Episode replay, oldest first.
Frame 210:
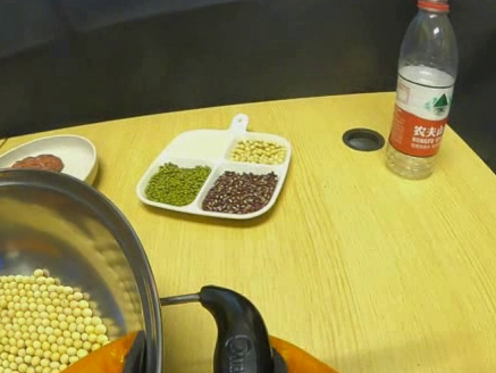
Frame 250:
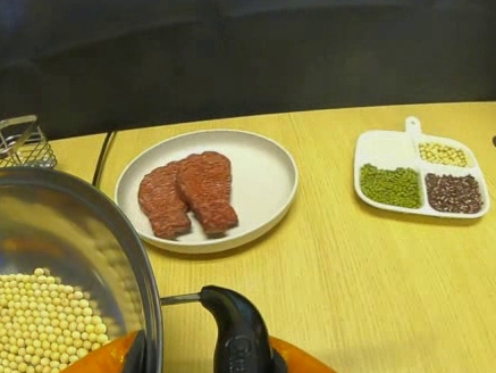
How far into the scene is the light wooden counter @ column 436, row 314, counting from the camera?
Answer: 0.271 meters
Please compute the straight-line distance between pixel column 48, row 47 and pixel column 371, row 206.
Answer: 0.549 meters
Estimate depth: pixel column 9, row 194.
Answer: 0.207 meters
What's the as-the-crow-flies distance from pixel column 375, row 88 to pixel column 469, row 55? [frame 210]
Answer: 0.204 meters
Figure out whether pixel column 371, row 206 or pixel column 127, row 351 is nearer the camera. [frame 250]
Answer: pixel column 127, row 351
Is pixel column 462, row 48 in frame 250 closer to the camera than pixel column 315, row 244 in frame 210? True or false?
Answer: false
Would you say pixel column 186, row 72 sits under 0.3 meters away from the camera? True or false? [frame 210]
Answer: false
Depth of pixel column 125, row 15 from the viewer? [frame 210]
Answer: 0.496 meters
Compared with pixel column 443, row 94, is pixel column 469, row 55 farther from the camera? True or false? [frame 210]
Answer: true
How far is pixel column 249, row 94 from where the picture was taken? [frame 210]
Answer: 0.604 meters
